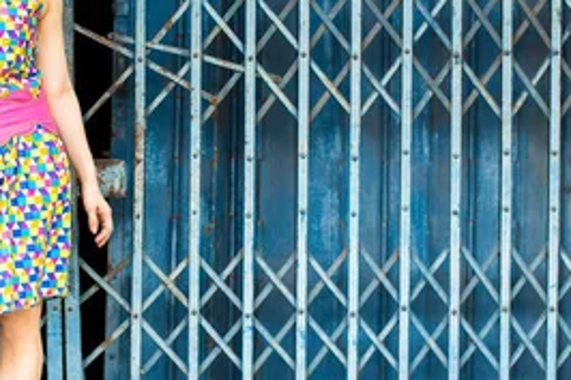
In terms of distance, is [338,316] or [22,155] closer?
[22,155]

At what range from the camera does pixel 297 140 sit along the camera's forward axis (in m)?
4.33

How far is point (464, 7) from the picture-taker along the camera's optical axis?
433 cm

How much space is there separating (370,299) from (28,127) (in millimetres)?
1382

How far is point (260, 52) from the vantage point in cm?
427

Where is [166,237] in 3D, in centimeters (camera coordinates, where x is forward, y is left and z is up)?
(433, 39, -16)

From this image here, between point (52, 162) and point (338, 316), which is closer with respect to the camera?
point (52, 162)

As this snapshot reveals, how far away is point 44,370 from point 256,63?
124 cm

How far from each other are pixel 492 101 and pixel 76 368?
1.59 m

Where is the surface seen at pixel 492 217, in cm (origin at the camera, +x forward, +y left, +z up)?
(441, -68, -9)

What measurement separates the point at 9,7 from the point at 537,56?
179 cm

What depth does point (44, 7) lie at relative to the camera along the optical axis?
143 inches

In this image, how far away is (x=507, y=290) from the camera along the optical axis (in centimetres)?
432

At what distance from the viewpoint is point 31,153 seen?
3625 mm

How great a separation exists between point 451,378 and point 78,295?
1246mm

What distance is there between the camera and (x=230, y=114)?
431 centimetres

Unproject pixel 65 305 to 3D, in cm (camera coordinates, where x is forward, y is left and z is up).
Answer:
(423, 71, -38)

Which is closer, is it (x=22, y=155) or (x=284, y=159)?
(x=22, y=155)

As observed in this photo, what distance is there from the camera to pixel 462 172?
172 inches

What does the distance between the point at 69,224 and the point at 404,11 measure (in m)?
1.28

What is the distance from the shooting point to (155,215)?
4.31 m
